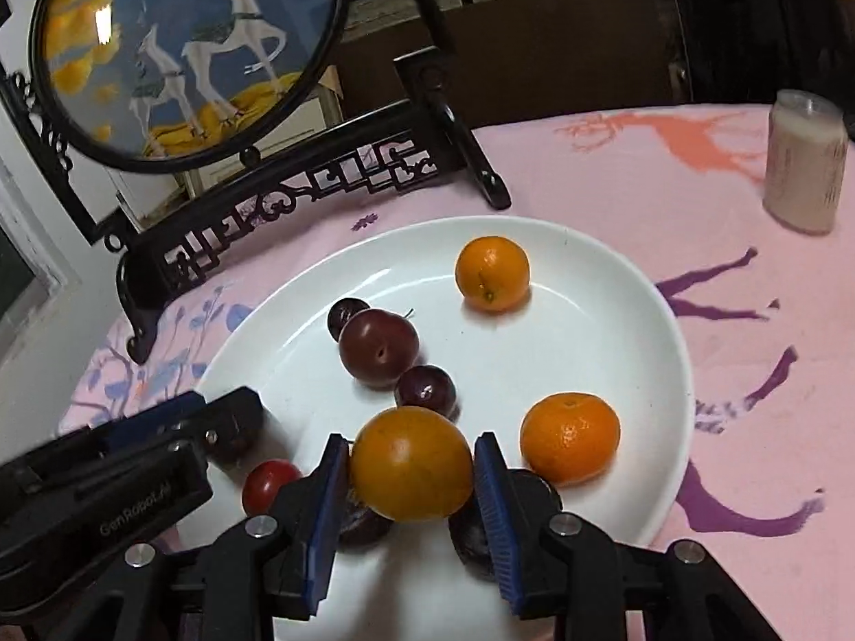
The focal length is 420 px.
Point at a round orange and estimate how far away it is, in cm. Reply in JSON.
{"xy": [411, 465], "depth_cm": 10.9}
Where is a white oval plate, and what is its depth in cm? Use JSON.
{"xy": [404, 611], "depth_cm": 13.7}
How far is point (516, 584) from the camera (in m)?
0.065
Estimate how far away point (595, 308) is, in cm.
20.2
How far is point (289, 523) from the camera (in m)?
0.080
